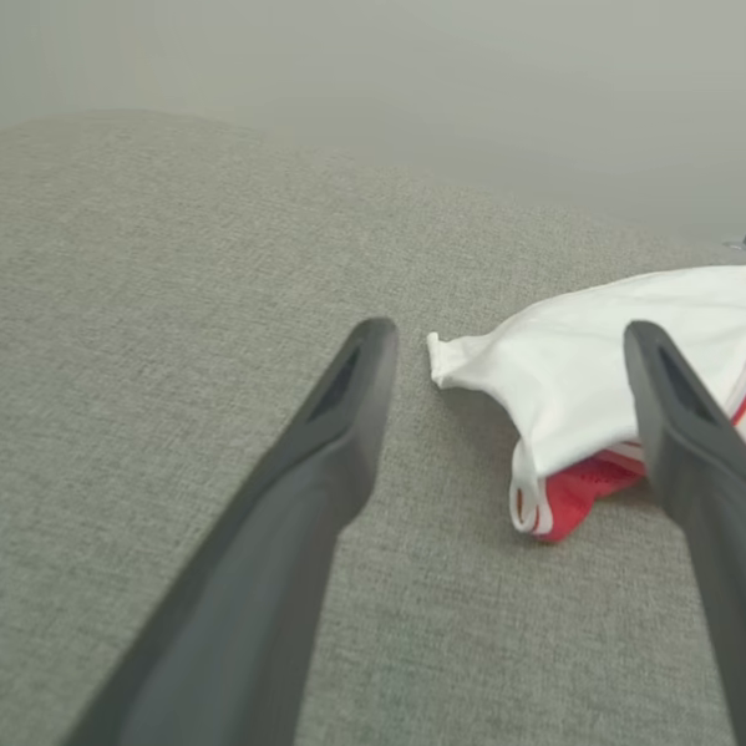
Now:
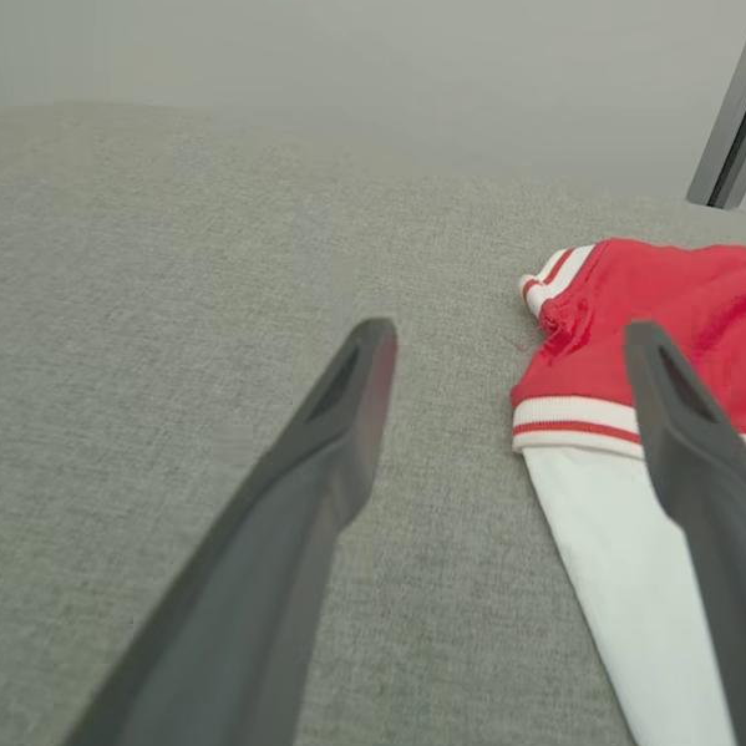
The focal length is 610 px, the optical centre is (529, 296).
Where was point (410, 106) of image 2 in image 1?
[463, 129]
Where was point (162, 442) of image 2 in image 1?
[192, 543]
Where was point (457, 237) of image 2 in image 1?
[525, 291]
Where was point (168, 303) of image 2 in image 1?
[209, 358]
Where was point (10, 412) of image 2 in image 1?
[21, 492]
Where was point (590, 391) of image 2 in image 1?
hidden
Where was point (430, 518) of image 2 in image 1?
[503, 665]
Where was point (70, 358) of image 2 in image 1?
[94, 423]
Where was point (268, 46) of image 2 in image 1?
[324, 61]
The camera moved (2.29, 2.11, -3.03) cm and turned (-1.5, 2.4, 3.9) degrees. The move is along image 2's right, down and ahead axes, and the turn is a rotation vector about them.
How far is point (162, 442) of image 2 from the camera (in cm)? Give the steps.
In image 1: (192, 543)
Lens distortion: small
Without the rotation = (192, 543) rotated by (1.5, -2.4, -3.9) degrees = (179, 554)
Disparity in y = 554 - 442 = 112 px
Pixels from centre = 554 - 296 = 258 px
Depth = (focal length * move down - pixels from centre * move ahead) / disparity = (610 * 2.11 - 258 * (-3.03)) / 112 = (1287.1 - (-781.74)) / 112 = 2068.84 / 112 = 18.5 cm
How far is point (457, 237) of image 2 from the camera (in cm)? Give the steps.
In image 1: (525, 291)
Lens distortion: small
Without the rotation = (525, 291) rotated by (1.5, -2.4, -3.9) degrees = (499, 276)
Disparity in x = 499 - 457 = 42 px
Pixels from centre = 499 - 529 = -30 px
Depth = (focal length * move right - pixels from centre * move ahead) / disparity = (610 * 2.29 - (-30) * (-3.03)) / 42 = (1396.9 - 90.9) / 42 = 1306 / 42 = 31.1 cm
